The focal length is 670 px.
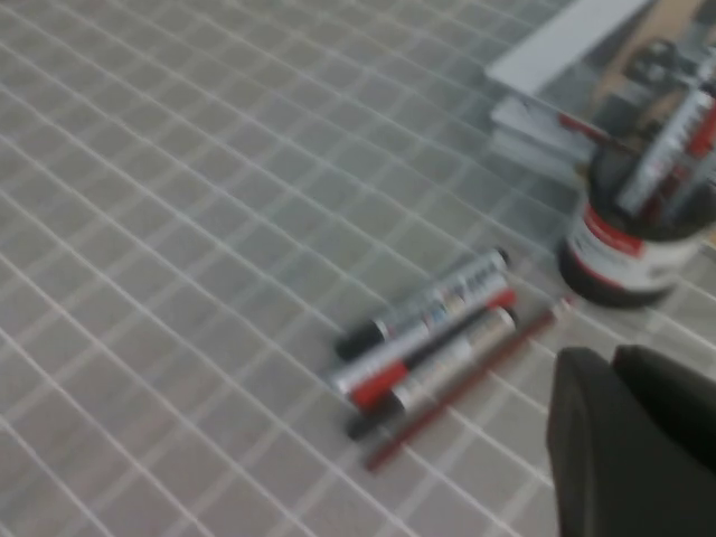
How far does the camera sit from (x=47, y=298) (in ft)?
1.662

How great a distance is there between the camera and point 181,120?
0.612 m

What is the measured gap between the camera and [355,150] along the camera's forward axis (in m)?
0.579

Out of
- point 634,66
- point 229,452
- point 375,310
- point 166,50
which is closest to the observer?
point 229,452

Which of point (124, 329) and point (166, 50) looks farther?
point (166, 50)

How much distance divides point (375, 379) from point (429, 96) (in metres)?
0.292

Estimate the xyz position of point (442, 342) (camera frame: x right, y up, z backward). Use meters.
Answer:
(0.063, -0.046, -0.459)

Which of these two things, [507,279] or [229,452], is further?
[507,279]

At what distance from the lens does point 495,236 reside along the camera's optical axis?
519 mm

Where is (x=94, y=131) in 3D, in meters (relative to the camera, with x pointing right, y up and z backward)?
(-0.228, 0.130, -0.609)

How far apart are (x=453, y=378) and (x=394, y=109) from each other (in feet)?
0.882

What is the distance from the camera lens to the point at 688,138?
1.405 feet

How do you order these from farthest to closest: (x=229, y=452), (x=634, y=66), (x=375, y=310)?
(x=634, y=66), (x=375, y=310), (x=229, y=452)

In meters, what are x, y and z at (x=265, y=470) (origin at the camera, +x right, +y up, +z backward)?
(-0.052, -0.121, -0.423)

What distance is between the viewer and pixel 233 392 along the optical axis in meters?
0.455

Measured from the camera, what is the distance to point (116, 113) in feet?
2.040

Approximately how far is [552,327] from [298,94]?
313 millimetres

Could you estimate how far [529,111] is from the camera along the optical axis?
0.540 meters

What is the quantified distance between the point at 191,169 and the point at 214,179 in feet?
0.079

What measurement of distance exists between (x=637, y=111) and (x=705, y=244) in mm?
115

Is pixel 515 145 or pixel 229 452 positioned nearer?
pixel 229 452

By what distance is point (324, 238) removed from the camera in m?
0.526

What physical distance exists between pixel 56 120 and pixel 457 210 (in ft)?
1.225
